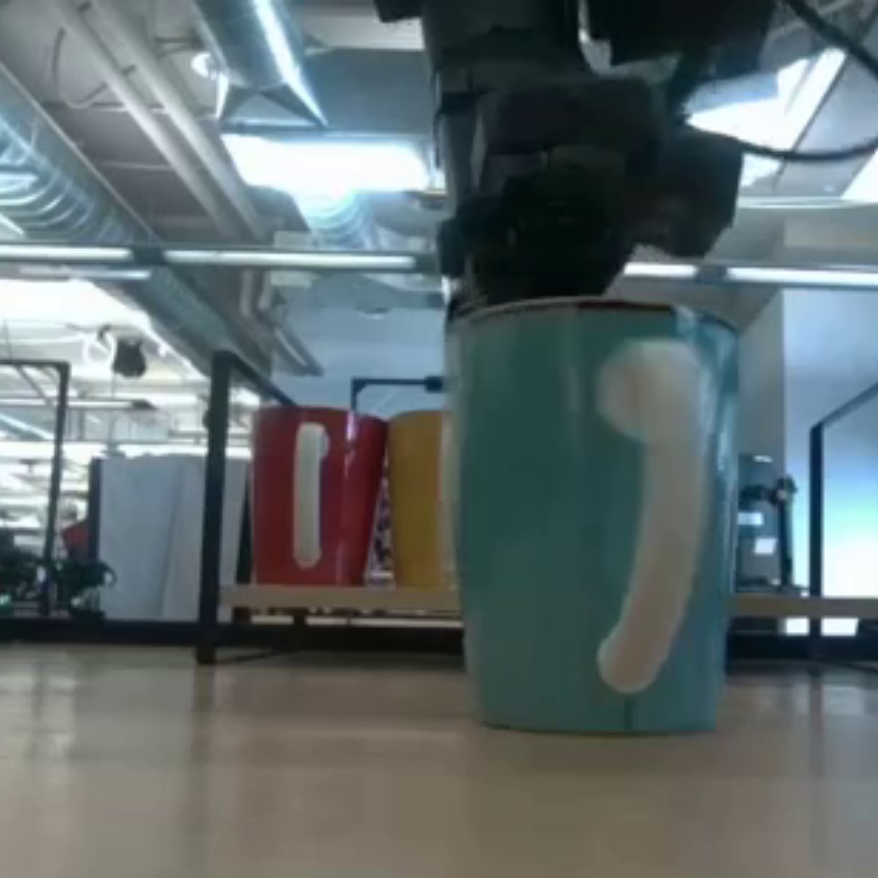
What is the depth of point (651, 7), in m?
0.344
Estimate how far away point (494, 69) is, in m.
0.333
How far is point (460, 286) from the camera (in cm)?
40.5
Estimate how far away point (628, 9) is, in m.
0.344
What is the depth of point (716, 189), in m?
0.341
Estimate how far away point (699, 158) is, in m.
0.342
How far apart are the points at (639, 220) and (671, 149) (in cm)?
10.1
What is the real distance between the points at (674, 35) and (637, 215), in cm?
6.7
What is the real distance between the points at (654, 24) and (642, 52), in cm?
1.4
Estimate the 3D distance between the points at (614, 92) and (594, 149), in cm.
1.8
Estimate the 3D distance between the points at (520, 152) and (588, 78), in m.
0.031
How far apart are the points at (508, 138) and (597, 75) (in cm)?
3.3
